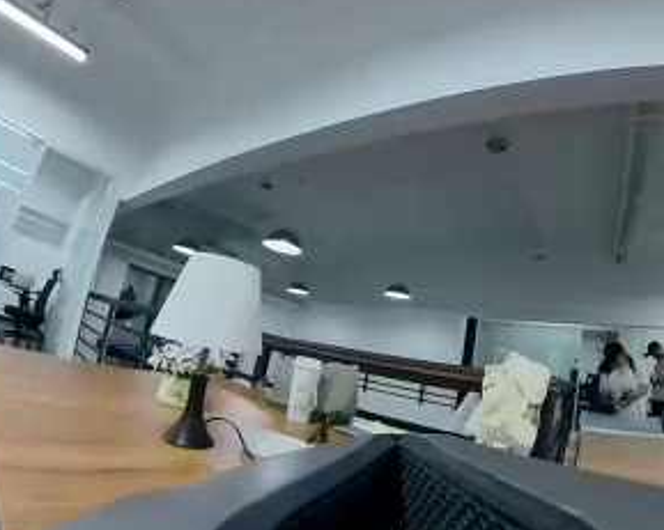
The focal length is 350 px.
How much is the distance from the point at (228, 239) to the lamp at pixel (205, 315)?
638.8 cm
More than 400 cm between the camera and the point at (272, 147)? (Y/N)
N
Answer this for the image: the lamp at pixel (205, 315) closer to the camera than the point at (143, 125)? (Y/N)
Y
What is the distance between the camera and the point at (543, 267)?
544.2 cm
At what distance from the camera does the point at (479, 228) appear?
501.6 cm
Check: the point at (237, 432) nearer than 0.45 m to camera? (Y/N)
N
